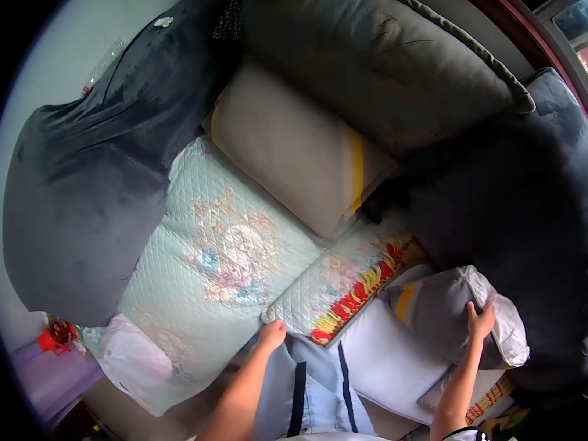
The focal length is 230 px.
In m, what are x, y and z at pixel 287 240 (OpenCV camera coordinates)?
(-0.021, 0.063, 0.736)

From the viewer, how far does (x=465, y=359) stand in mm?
330

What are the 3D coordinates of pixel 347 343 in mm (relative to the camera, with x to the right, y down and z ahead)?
(169, 413, 666)

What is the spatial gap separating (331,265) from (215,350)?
592 millimetres

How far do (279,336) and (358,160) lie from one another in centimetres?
51.0

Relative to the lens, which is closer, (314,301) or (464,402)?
(464,402)

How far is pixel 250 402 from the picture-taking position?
310 mm

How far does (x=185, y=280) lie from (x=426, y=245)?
85.7cm

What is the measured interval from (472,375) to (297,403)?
40.8 cm

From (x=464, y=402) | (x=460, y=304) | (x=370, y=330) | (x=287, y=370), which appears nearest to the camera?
(x=464, y=402)

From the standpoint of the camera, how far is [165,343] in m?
0.77

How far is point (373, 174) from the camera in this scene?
61.8cm

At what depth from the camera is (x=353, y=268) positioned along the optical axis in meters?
0.72

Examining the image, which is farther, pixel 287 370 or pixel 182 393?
pixel 182 393

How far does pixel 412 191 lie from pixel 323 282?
40.9 cm

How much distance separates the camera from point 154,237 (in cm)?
78.8

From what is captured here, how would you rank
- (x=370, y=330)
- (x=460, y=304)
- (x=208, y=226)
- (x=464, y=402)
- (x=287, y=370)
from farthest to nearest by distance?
(x=208, y=226) > (x=370, y=330) > (x=287, y=370) > (x=460, y=304) > (x=464, y=402)

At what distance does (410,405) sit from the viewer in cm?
67.2

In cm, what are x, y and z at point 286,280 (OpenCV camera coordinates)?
(-2.7, 20.5, 76.0)

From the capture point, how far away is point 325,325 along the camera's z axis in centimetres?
71.1

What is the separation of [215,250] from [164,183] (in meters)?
0.31

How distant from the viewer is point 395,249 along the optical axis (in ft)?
2.26

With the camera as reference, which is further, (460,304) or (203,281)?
(203,281)
